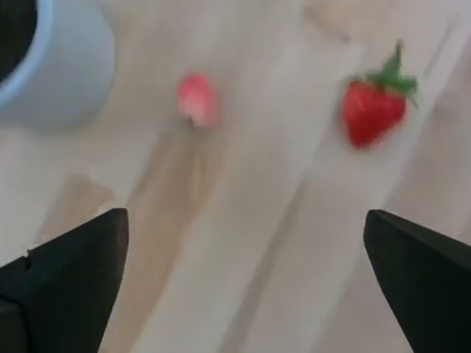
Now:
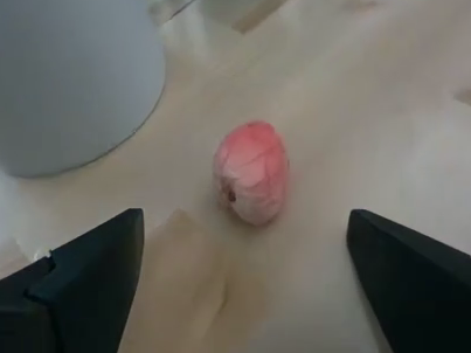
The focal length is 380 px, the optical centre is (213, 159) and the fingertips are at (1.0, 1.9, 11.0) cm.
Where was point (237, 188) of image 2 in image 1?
[194, 119]
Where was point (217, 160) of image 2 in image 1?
[177, 104]
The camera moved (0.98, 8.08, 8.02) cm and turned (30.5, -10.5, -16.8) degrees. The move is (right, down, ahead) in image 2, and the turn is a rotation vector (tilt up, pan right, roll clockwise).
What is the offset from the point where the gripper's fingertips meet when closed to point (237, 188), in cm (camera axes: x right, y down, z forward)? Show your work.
Match in image 1: (194, 119)
Lens distortion: small
With the camera's turn undone = (194, 119) rotated by (-30.5, 10.5, 16.8) degrees = (247, 337)
Disparity in y = 337 - 188 = 149 px
Pixels from centre = 337 - 159 = 178 px
Depth = (focal length × move down - pixels from centre × move ahead) / disparity = (380 × 8.08 - 178 × 8.02) / 149 = (3070.4 - 1427.56) / 149 = 1642.84 / 149 = 11.0 cm
Right of the camera = (x - centre x) × depth / focal length = (237 - 213) × 11.0 / 380 = 0.7 cm
Down from the camera = (y - centre y) × depth / focal length = (188 - 159) × 11.0 / 380 = 0.8 cm
From the fingertips = (right, down, depth) - fingertips = (0.7, 0.8, 11.0) - (1.0, 1.9, 11.0) = (-0.3, -1.1, 0.0) cm
If I closed now, would that point be between the fingertips? yes
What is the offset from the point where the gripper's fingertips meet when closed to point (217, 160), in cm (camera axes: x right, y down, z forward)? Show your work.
Match in image 1: (177, 104)
Lens distortion: small
With the camera's turn undone = (177, 104) rotated by (-30.5, 10.5, 16.8) degrees = (234, 314)
Disparity in y = 314 - 160 = 154 px
Pixels from centre = 314 - 159 = 155 px
Depth = (focal length × move down - pixels from centre × move ahead) / disparity = (380 × 8.08 - 155 × 8.02) / 154 = (3070.4 - 1243.1) / 154 = 1827.3 / 154 = 11.9 cm
Right of the camera = (x - centre x) × depth / focal length = (217 - 213) × 11.9 / 380 = 0.1 cm
Down from the camera = (y - centre y) × depth / focal length = (160 - 159) × 11.9 / 380 = 0.0 cm
From the fingertips = (right, down, depth) - fingertips = (0.1, 0.0, 11.9) - (1.0, 1.9, 11.0) = (-0.9, -1.9, 0.9) cm
If I closed now, would that point be between the fingertips? no
